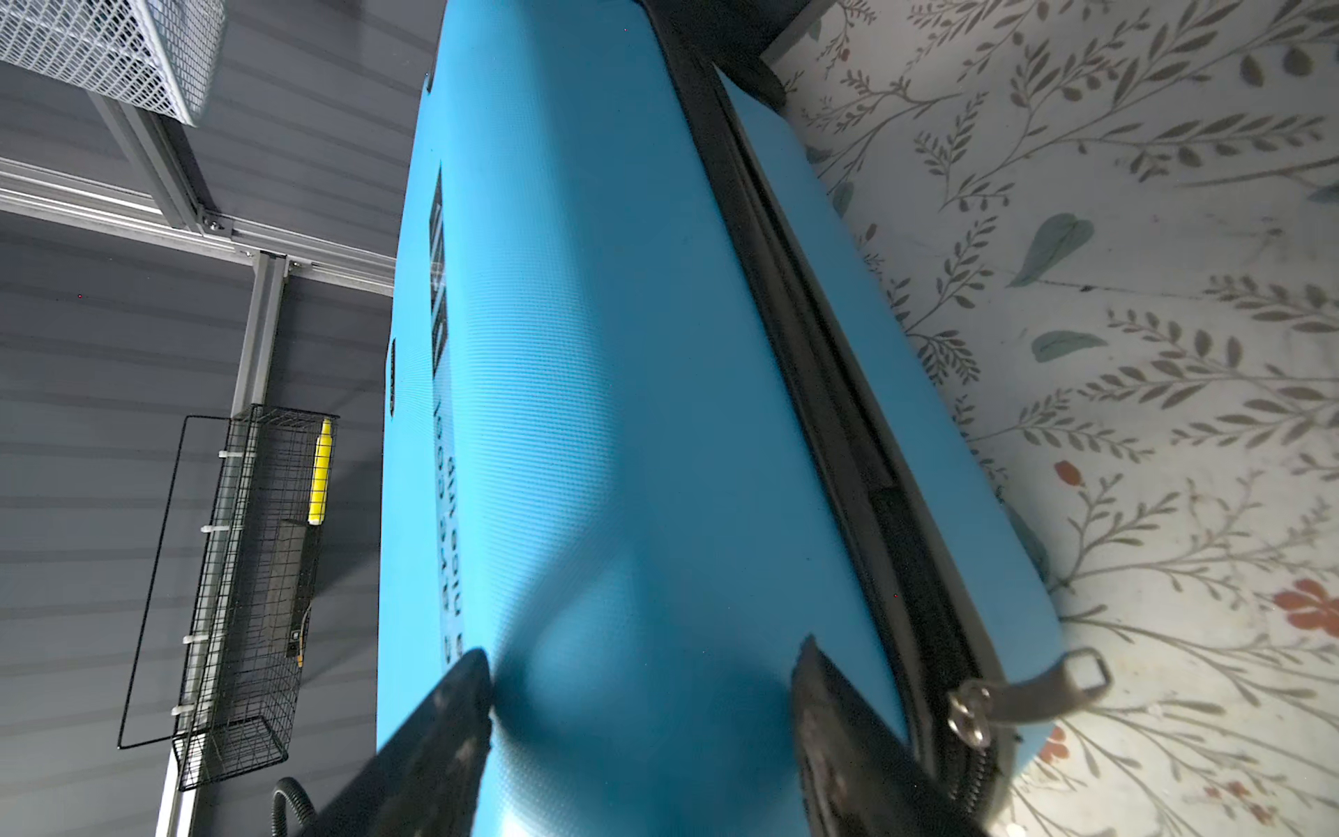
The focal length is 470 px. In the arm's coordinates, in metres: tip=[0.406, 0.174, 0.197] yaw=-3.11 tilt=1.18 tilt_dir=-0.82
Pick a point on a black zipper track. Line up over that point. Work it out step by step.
Black zipper track: at (936, 669)
Where the gripper would land: (640, 676)
Gap right in the image ~ 0.019 m
Gap up in the image ~ -0.005 m
Image right, in the arm's axes = (cos(yaw), sin(yaw)) = (cos(-3.11), sin(-3.11)) = (-1.000, -0.032)
Image up, in the arm's axes = (-sin(yaw), cos(yaw)) = (0.032, -1.000)
Move = gap right * image right + gap up * image up = 0.019 * (-1.000, -0.032) + (-0.005) * (0.032, -1.000) = (-0.019, 0.004) m
New position = tip + move = (0.406, 0.174) + (-0.019, 0.004) = (0.387, 0.178) m
Distance to move = sqrt((-0.019)**2 + 0.004**2) = 0.019 m
Lined up before the move (within 0.02 m)? 0.019 < 0.02, so yes
